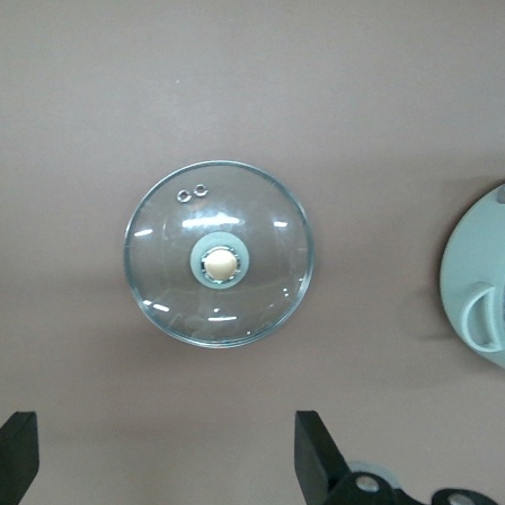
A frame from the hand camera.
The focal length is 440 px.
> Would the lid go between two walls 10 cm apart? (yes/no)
no
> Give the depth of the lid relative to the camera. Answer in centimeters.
Somewhere near 53.5 cm.
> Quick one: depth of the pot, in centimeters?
Maybe 46.7 cm.
